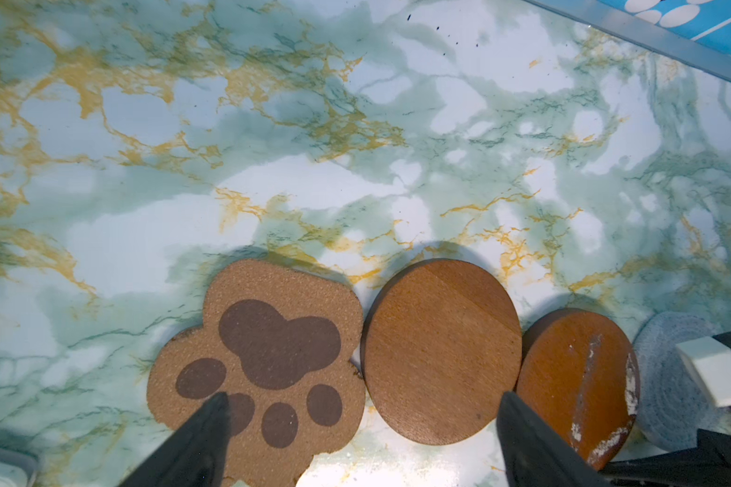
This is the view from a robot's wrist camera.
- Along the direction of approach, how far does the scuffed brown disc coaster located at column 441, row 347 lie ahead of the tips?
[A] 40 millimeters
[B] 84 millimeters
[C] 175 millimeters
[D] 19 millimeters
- B
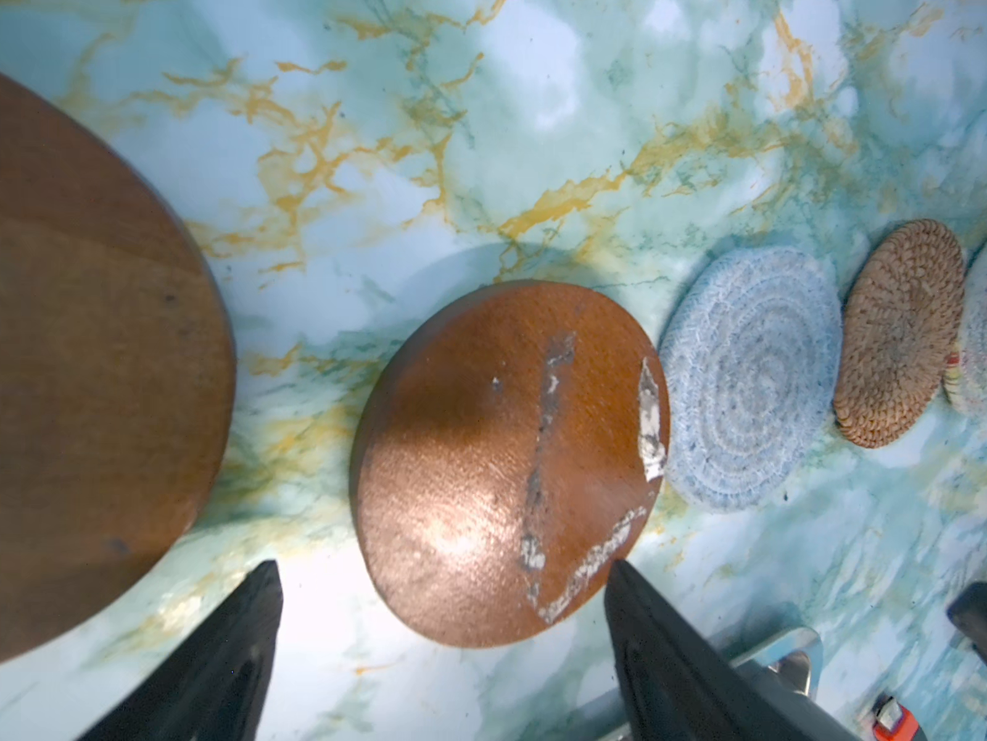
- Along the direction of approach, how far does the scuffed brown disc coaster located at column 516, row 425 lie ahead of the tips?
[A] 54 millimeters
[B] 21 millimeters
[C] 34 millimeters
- C
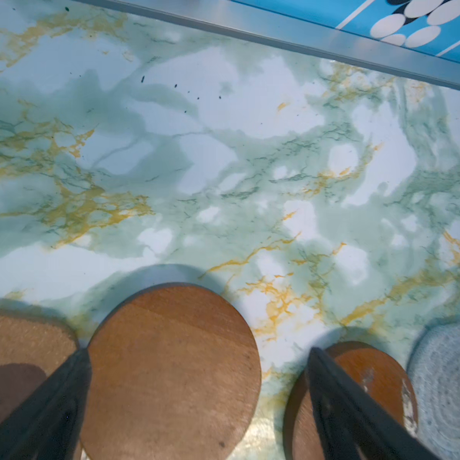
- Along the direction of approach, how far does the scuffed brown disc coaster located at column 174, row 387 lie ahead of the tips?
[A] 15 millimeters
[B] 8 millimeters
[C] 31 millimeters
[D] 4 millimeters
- C
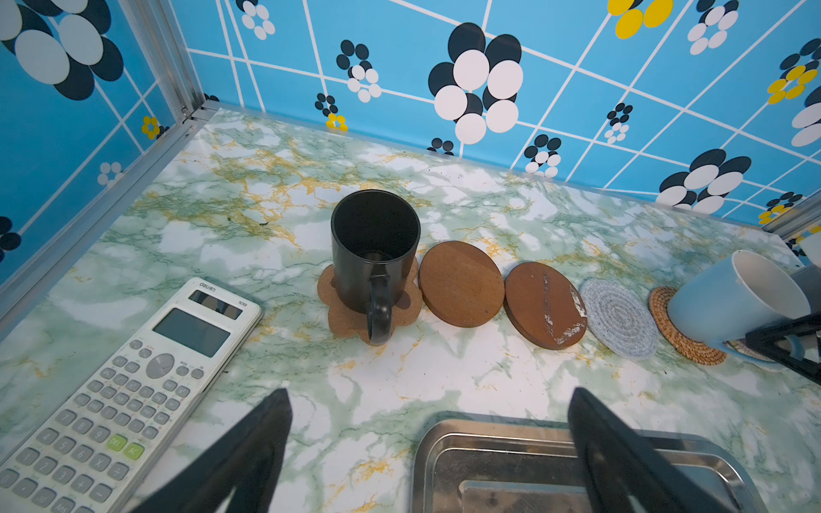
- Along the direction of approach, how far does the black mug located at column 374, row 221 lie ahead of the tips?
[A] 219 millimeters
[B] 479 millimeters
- A
